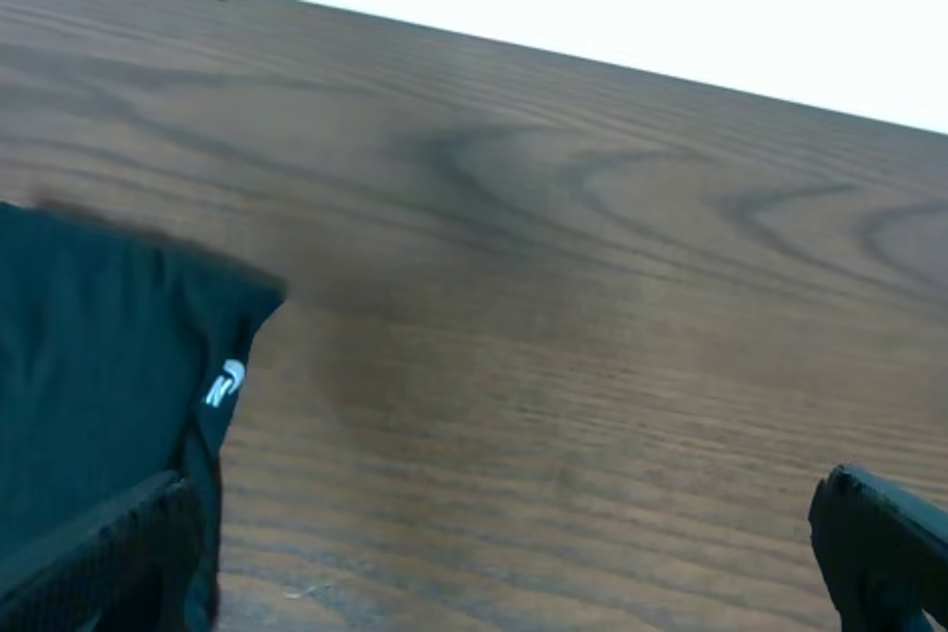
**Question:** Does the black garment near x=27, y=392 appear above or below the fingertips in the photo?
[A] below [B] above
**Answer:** [B] above

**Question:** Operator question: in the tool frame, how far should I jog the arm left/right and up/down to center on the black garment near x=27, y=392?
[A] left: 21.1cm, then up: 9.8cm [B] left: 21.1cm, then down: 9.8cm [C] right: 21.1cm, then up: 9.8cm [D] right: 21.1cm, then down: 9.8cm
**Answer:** [B] left: 21.1cm, then down: 9.8cm

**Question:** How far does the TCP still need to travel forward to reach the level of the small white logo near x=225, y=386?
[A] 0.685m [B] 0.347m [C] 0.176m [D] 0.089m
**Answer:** [C] 0.176m

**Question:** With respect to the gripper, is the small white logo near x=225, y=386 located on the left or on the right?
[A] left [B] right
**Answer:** [A] left

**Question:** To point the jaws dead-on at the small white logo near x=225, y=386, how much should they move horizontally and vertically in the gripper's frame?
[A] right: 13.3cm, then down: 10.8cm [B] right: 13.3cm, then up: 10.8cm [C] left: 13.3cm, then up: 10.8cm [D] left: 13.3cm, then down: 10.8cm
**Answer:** [D] left: 13.3cm, then down: 10.8cm

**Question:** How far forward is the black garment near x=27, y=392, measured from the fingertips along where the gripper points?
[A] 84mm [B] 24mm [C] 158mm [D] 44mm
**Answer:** [C] 158mm

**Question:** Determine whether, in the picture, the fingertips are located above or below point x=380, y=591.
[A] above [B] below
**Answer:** [A] above

